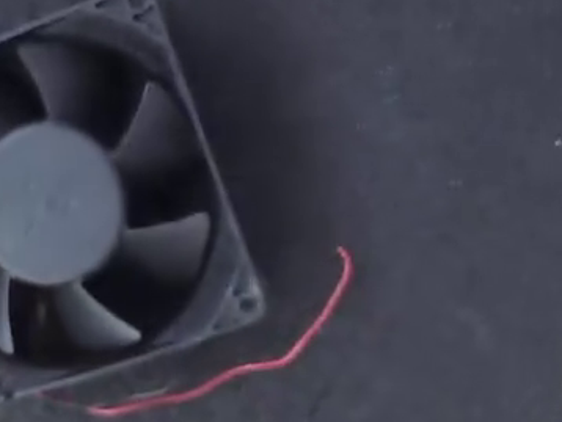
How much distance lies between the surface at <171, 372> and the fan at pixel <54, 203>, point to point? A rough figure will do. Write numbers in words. six centimetres
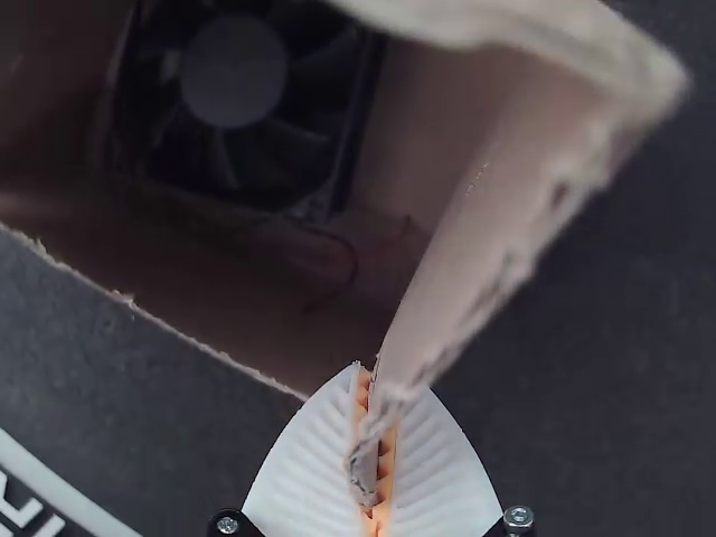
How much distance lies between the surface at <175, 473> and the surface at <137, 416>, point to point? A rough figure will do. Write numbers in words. three centimetres
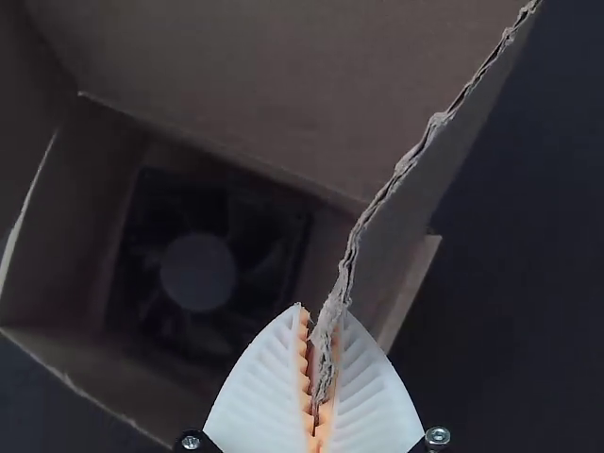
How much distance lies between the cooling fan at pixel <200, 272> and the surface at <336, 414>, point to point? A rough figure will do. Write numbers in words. sixteen centimetres
